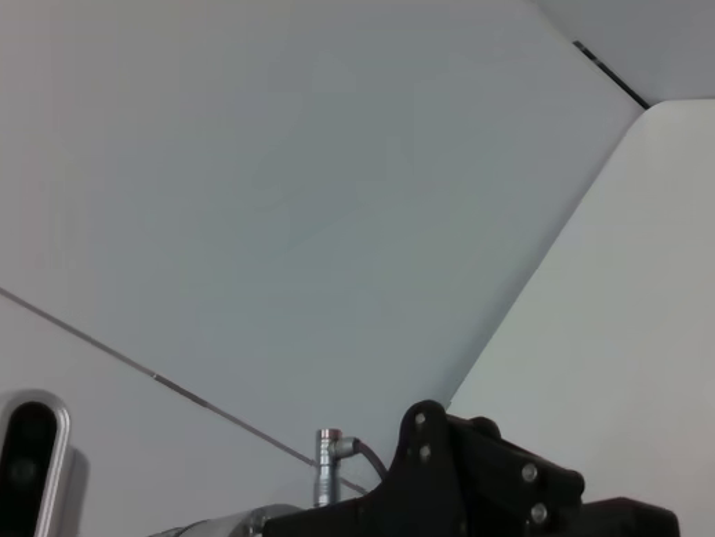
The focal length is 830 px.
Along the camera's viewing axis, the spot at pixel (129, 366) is 24.0 inches out.
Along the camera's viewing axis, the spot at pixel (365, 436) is 27.0 inches out.
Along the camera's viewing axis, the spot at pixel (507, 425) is 24.5 inches out.
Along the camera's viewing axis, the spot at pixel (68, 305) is 23.1 inches out.
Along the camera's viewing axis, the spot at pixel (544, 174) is 27.5 inches out.
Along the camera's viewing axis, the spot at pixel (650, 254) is 23.3 inches out.
